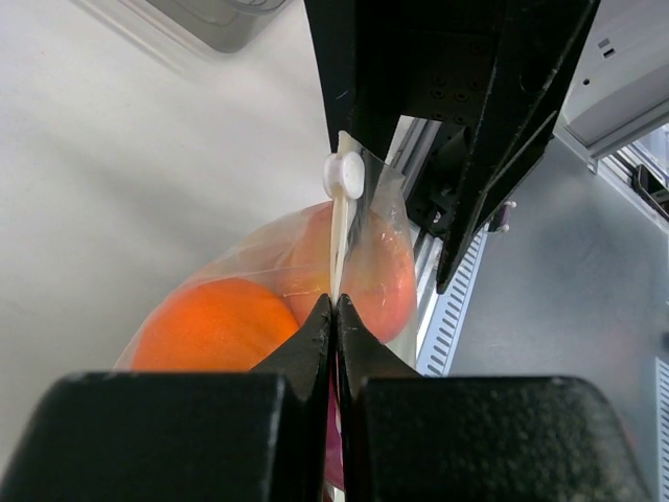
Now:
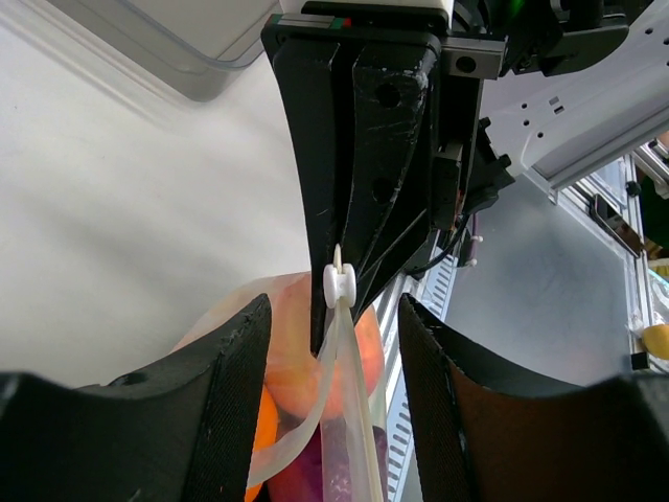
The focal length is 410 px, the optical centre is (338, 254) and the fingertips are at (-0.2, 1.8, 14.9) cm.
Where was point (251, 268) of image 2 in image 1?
[272, 218]
